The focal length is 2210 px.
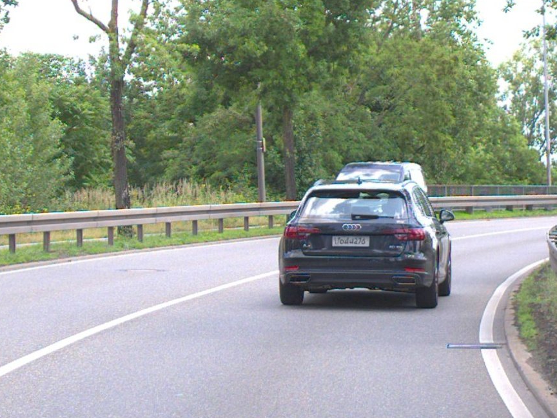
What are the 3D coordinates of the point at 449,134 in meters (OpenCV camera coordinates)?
(5.74, -2.50, 74.51)

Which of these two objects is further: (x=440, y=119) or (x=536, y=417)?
(x=440, y=119)

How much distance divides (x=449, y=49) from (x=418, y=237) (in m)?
49.7

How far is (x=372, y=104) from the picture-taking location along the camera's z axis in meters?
73.1

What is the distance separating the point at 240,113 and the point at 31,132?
1556 centimetres

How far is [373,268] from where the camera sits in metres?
23.5

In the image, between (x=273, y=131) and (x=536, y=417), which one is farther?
(x=273, y=131)

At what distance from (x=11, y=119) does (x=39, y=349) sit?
2938cm

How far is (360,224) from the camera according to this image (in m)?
23.6

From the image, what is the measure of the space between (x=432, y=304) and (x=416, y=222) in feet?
2.90

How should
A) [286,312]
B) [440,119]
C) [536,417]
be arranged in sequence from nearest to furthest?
1. [536,417]
2. [286,312]
3. [440,119]

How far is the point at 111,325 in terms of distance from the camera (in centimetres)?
2092

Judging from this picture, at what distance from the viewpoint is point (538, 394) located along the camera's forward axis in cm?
1519

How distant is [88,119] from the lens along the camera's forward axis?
63.9m

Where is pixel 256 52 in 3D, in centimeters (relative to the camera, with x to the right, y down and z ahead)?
(-54, -386, 5497)

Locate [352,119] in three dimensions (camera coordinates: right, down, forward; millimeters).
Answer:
(2384, -2838, 70693)

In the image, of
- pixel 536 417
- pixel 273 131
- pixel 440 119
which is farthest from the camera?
pixel 440 119

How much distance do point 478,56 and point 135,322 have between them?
5160 cm

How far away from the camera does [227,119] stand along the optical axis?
69.1 metres

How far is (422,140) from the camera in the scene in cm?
7473

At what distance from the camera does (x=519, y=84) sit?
78.7 m

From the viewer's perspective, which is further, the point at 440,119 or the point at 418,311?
the point at 440,119

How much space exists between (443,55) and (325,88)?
45.1 ft
